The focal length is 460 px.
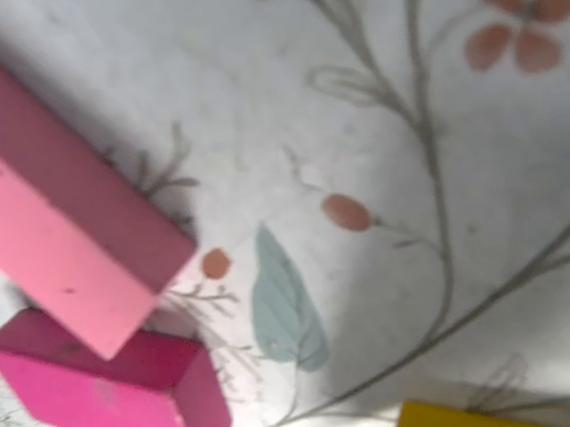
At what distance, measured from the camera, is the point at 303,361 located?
3.74 inches

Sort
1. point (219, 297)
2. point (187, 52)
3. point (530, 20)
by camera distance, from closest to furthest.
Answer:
point (530, 20) < point (187, 52) < point (219, 297)

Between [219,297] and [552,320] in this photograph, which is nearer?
[552,320]

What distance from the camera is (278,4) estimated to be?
0.063m

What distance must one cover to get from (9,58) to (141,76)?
2.9cm

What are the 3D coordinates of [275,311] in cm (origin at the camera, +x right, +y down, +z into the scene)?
(-0.2, 1.9, 9.1)

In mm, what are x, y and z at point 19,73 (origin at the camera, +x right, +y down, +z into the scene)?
(-48, -23, 89)

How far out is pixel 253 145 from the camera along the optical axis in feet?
0.245

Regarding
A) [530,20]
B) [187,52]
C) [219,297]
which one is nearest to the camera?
[530,20]

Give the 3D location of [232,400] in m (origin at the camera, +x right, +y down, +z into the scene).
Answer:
(-0.013, 0.045, 0.113)

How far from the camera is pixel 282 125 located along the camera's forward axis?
0.233 feet

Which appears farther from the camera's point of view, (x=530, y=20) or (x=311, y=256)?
(x=311, y=256)

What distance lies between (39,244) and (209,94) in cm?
4.2

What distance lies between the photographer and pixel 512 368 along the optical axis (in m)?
0.074

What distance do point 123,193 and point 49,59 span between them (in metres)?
0.024

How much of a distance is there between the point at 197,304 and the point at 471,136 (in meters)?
0.066

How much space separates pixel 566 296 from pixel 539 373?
0.63 inches

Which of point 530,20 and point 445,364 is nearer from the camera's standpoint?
point 530,20

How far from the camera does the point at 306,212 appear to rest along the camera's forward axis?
7.7 centimetres

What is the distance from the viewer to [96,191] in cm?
8.5

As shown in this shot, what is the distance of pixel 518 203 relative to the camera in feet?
0.201

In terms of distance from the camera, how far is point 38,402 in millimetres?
125

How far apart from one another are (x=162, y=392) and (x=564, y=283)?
7.9 centimetres
